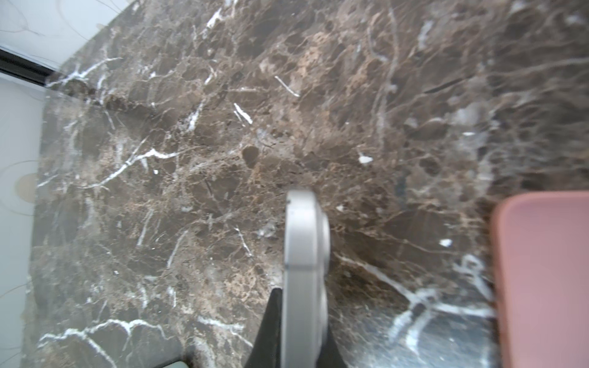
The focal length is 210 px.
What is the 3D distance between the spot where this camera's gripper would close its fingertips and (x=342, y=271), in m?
0.04

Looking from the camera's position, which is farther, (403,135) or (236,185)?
(236,185)

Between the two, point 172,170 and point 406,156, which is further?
point 172,170

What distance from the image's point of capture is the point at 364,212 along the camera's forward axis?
12.1cm

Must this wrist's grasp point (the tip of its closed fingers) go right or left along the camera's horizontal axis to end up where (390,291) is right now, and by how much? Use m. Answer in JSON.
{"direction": "right", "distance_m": 0.055}

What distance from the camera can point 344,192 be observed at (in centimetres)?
12.7

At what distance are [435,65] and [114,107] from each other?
345 millimetres

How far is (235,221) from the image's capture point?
0.536 ft

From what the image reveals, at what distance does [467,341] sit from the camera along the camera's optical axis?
0.10 metres

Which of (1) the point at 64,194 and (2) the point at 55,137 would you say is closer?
(1) the point at 64,194

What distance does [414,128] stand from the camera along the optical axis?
0.11m

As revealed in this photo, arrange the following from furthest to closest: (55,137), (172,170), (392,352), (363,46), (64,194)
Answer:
1. (55,137)
2. (64,194)
3. (172,170)
4. (363,46)
5. (392,352)

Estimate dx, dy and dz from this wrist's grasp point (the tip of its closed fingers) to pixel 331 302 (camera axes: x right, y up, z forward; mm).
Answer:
(25, -16, 31)

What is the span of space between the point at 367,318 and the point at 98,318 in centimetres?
30.7

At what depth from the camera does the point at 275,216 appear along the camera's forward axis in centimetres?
14.7

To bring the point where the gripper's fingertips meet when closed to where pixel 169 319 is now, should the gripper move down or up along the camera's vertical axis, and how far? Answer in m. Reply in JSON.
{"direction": "down", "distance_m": 0.064}

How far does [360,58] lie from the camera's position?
5.11 inches

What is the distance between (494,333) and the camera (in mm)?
92

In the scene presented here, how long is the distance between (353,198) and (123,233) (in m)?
0.26

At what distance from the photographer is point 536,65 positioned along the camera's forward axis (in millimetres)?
94

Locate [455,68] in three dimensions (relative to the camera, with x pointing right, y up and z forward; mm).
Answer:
(85, 56, 107)

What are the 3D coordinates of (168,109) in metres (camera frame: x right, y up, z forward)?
(-0.128, 0.073, 0.215)

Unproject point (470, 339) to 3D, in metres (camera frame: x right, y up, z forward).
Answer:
(0.083, -0.067, 0.096)

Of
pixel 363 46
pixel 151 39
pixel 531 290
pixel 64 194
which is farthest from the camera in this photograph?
pixel 64 194

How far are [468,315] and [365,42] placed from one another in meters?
0.15

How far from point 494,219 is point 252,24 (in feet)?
0.67
